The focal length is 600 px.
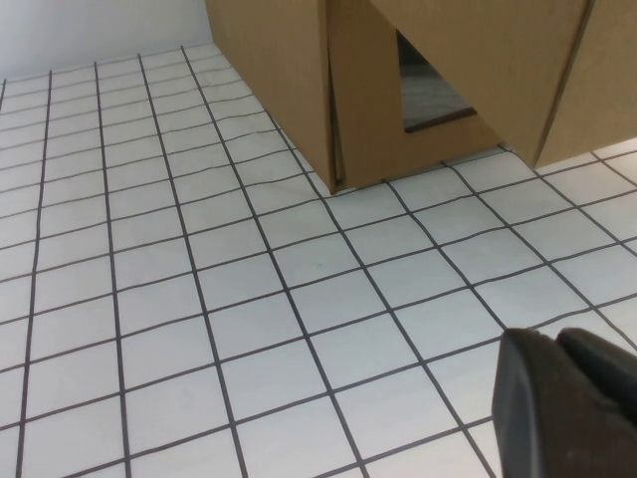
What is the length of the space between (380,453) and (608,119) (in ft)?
0.543

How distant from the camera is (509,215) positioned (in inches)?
15.76

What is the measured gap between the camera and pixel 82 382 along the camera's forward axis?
323mm

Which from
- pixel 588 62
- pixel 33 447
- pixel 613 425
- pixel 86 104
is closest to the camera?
pixel 613 425

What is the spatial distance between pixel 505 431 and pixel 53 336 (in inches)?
12.21

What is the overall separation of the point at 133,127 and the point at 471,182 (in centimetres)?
32.3

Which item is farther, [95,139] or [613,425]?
[95,139]

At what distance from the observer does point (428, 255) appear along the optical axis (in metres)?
0.376

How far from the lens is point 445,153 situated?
1.473ft

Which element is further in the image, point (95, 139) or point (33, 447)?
point (95, 139)

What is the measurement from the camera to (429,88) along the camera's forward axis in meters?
0.456

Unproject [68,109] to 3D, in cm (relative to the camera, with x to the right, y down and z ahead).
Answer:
(-25.9, -13.9, 62.7)

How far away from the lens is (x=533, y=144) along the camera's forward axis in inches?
8.65

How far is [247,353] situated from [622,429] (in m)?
0.262

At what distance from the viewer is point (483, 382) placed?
29.5 cm

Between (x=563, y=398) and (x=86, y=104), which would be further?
(x=86, y=104)

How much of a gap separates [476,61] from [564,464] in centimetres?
19.6

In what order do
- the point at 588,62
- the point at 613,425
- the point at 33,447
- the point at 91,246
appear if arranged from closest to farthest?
1. the point at 613,425
2. the point at 588,62
3. the point at 33,447
4. the point at 91,246

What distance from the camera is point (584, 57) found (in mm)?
193

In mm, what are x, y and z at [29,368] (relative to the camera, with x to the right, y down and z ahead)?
(-160, 68, 336)

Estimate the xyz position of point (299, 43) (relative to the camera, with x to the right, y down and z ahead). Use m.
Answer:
(-0.014, -0.133, 0.402)

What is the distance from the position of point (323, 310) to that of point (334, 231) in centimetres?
7.6

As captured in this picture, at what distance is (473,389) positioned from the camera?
0.959 feet
